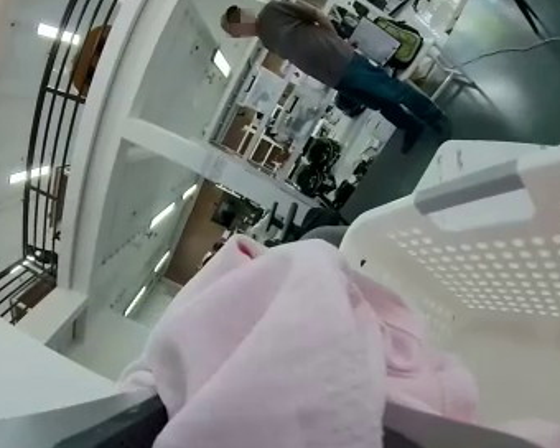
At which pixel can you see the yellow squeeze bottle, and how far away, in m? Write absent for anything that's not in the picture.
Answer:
absent
Estimate how far from the lens the pink garment seen at <267, 424> is. Report lengths in m. Write absent for anything that's not in the picture.
Answer:
0.06 m.
Estimate the camera's range to the surface at <364, 414>. Report lengths in m.
Answer:
0.06 m.
